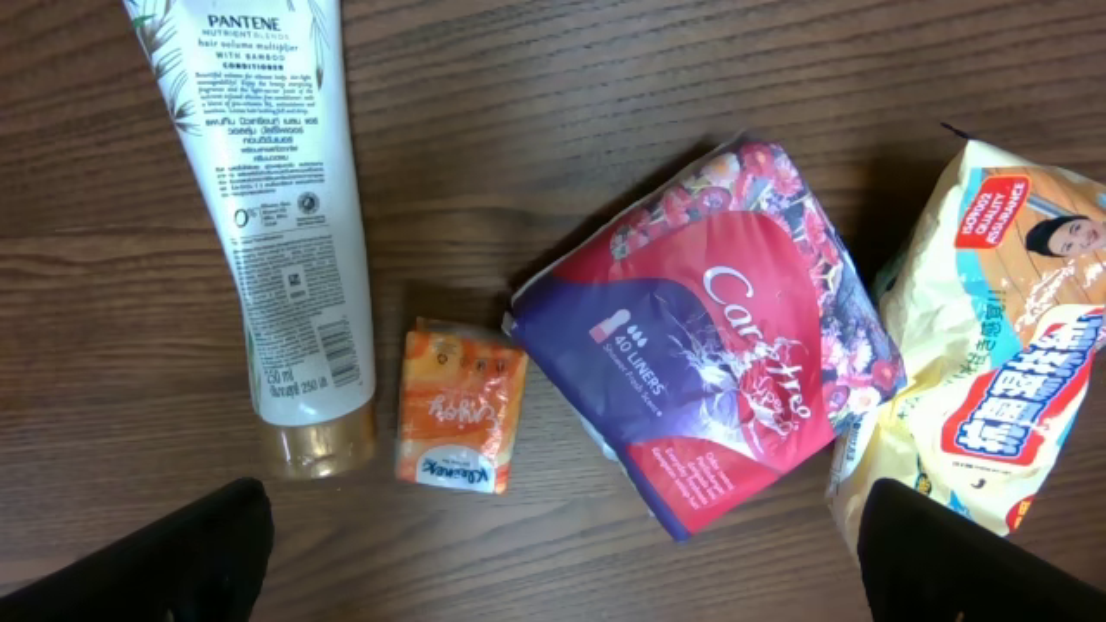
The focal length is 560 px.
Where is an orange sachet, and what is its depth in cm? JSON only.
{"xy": [460, 406], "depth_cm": 24.4}
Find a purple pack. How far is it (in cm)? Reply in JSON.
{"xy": [719, 372], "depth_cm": 21.4}
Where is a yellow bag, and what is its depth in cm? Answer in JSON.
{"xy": [1004, 380], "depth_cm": 24.1}
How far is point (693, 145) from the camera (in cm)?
24.5
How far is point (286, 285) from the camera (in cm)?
20.8
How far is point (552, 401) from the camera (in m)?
0.279
